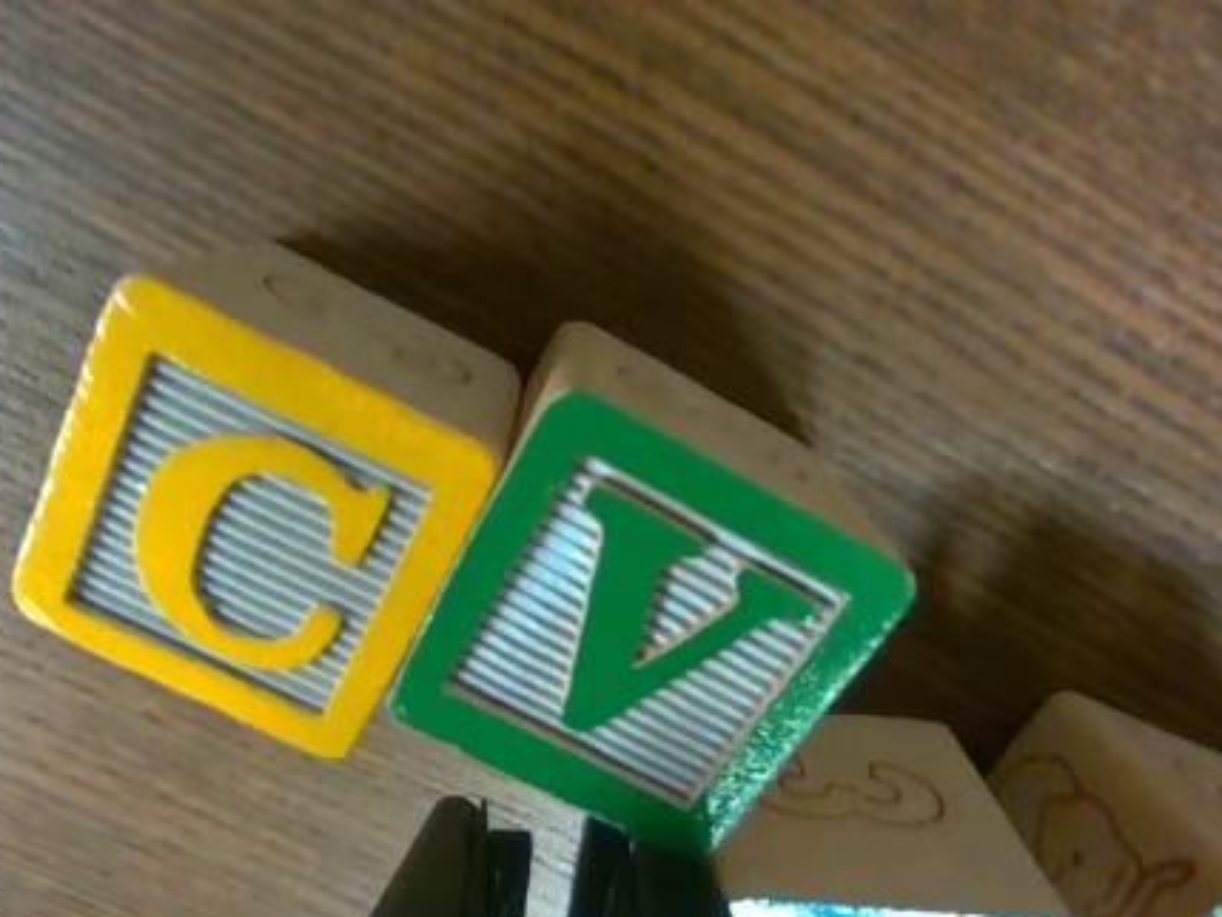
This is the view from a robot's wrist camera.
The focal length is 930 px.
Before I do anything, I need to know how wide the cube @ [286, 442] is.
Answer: ~3.0 centimeters
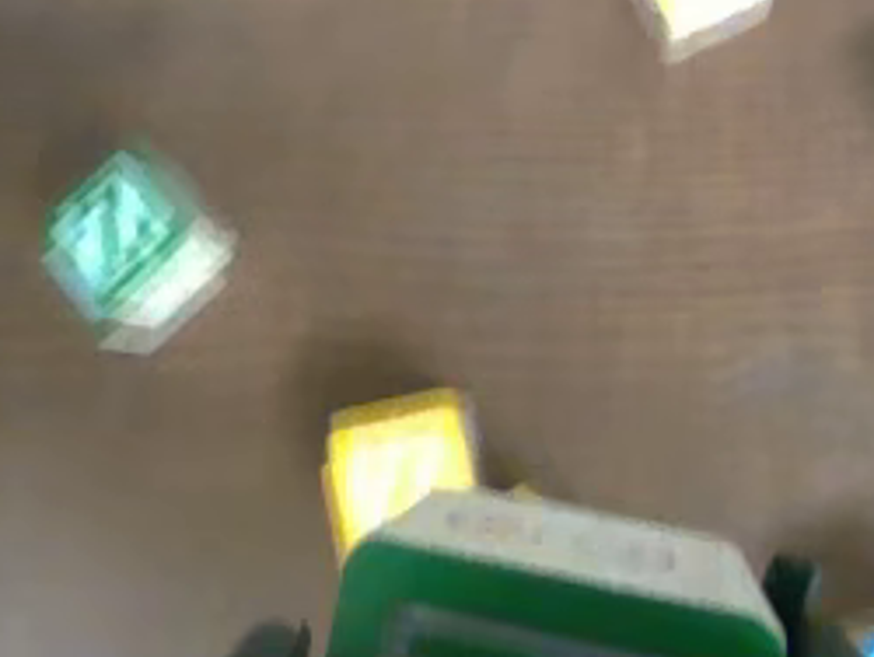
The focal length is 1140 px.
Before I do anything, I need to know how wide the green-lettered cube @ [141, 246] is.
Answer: ~3.8 centimeters
